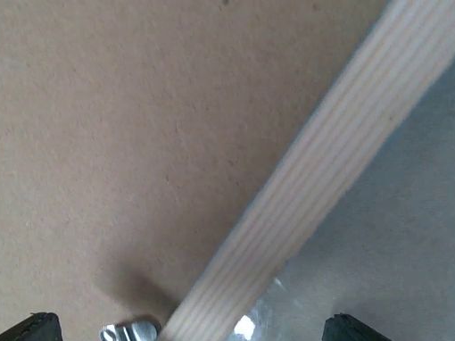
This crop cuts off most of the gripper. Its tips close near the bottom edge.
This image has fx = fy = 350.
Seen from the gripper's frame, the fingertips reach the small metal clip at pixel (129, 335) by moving 22 millimeters to the left, 19 millimeters down and 18 millimeters forward.
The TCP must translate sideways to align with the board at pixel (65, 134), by 42 millimeters to the left.
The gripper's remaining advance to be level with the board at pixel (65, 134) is 43 millimeters.
